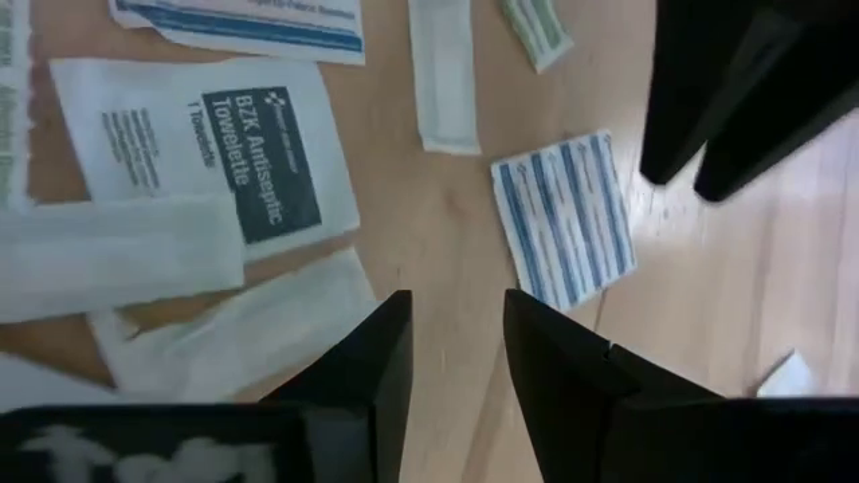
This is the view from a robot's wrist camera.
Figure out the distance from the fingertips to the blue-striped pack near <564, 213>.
~72 mm
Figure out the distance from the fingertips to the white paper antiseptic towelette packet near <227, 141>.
~72 mm
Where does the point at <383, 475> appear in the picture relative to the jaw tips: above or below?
below
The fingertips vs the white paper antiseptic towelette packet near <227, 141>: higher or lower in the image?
lower
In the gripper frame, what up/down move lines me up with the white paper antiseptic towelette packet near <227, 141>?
up 41 mm
